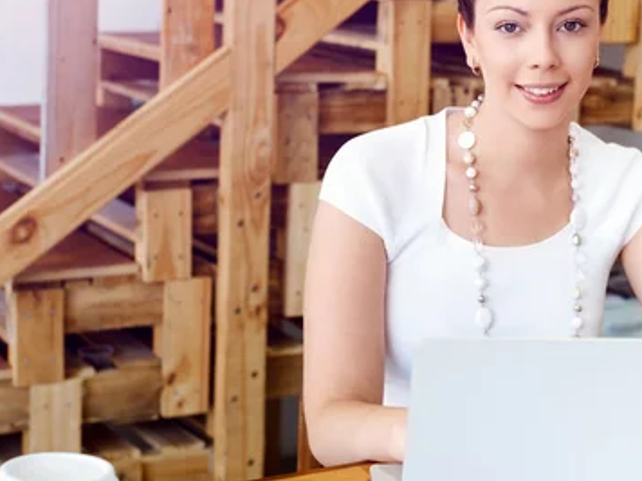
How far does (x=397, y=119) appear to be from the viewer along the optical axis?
9.83ft

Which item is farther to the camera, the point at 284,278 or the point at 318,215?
the point at 284,278

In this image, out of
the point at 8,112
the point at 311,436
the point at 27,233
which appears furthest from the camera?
the point at 8,112

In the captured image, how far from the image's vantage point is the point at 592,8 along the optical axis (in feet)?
5.77

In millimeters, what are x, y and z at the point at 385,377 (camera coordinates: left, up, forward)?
(-86, -183, 1880)

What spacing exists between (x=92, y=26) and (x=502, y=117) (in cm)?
114

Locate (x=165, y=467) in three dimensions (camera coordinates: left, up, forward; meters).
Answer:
(0.33, -0.48, 2.99)

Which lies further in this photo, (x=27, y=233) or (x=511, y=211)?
(x=27, y=233)

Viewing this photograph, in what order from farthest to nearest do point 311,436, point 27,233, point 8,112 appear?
point 8,112
point 27,233
point 311,436

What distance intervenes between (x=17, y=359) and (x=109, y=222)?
0.41 meters

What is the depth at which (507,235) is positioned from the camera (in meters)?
1.88

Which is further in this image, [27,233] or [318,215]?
[27,233]

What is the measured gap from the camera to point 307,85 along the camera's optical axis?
291cm

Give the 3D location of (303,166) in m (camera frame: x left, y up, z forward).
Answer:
(0.04, 0.15, 2.93)

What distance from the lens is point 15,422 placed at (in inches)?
111

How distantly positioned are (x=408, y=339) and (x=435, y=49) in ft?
5.79

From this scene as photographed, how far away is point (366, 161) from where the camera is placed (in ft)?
6.10

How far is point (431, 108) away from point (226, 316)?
642 millimetres

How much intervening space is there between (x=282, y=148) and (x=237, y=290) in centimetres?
31

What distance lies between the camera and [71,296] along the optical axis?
2.81m

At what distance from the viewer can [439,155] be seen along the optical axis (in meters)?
1.90

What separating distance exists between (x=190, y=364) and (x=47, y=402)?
0.98ft

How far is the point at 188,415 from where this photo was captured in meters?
3.02
